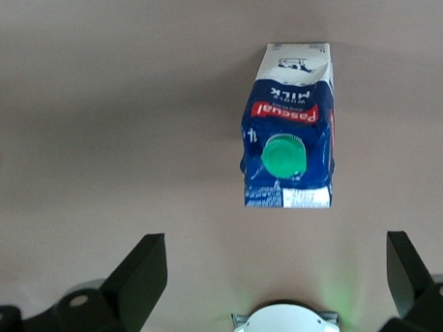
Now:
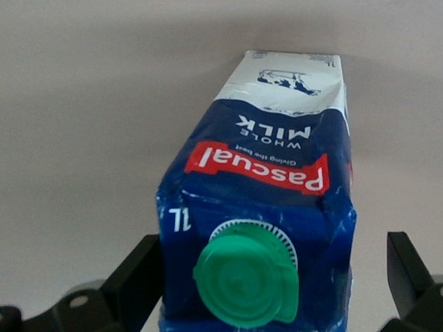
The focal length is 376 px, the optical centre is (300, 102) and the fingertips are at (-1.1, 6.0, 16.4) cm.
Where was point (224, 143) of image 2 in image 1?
[267, 102]
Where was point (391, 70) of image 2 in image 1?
[364, 49]
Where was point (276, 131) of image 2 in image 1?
[291, 94]
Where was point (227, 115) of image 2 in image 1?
[265, 88]
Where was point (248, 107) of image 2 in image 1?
[275, 83]
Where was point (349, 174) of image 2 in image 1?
[331, 114]
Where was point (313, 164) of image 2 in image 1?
[311, 109]
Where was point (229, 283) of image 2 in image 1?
[276, 160]
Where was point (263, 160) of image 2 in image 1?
[286, 109]
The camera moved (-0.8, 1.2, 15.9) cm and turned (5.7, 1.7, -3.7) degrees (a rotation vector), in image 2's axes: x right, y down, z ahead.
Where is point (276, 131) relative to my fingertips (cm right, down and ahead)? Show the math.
Same point in image 1: (291, 94)
Lens distortion: small
With the camera's turn undone = (291, 94) rotated by (-5.7, -1.7, 3.7) degrees = (279, 131)
Shift in x = 279 - 276 = 3 px, too small to triangulate
Depth by eye ≈ 17.8 cm
Right of the camera = (x - centre x) · depth / focal length = (276 - 300) · 17.8 / 376 = -1.1 cm
Down from the camera = (y - centre y) · depth / focal length = (131 - 102) · 17.8 / 376 = 1.4 cm
From the fingertips = (right, down, depth) - fingertips = (-1.1, 1.4, 17.8) - (-1.1, 6.0, 16.4) = (0.0, -4.6, 1.4) cm
Between the fingers? no
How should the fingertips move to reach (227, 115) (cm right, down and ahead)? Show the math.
Same point in image 1: (265, 88)
Lens distortion: small
With the camera's turn undone = (265, 88) rotated by (-5.7, -1.7, 3.7) degrees = (253, 123)
Shift in x = 253 - 227 = 26 px
Pixels from centre = 253 - 300 = -47 px
Depth = (focal length · move right - pixels from centre · move ahead) / shift = (376 · (-0.8) - (-47) · 15.9) / 26 = (-300.8 - (-747.3)) / 26 = 446.5 / 26 = 17.2 cm
Right of the camera = (x - centre x) · depth / focal length = (227 - 300) · 17.2 / 376 = -3.3 cm
Down from the camera = (y - centre y) · depth / focal length = (115 - 102) · 17.2 / 376 = 0.6 cm
From the fingertips = (right, down, depth) - fingertips = (-3.3, 0.6, 17.2) - (-1.1, 6.0, 16.4) = (-2.2, -5.4, 0.8) cm
Between the fingers? no
